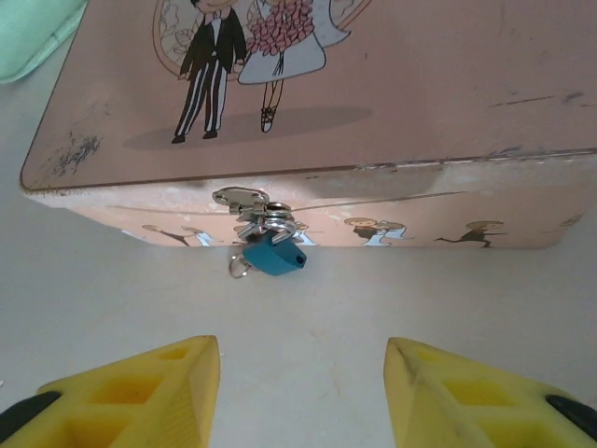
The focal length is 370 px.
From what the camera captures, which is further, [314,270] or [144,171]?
[314,270]

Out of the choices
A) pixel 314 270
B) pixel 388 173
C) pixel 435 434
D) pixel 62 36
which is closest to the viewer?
pixel 435 434

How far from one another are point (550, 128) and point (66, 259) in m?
0.300

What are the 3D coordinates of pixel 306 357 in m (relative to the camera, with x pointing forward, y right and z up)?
(0.181, 0.005, -0.066)

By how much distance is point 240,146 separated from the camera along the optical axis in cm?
13.1

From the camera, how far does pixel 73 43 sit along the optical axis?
0.654ft

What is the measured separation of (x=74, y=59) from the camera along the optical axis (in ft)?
0.634

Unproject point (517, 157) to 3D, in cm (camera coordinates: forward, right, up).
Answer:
(9.5, 5.7, 1.7)

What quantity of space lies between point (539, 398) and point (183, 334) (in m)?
0.187

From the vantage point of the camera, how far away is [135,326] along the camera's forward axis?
0.226 metres

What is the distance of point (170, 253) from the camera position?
9.27 inches

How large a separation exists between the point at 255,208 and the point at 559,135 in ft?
0.327

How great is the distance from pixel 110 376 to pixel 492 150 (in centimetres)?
10.4

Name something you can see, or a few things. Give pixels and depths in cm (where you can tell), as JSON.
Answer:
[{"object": "padlock", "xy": [271, 255], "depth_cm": 17.2}, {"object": "small silvery ring", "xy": [240, 269]}]

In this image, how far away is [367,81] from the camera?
0.393 feet

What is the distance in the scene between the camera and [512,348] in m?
0.151

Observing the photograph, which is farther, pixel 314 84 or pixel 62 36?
pixel 62 36

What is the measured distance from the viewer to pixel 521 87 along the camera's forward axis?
0.327ft
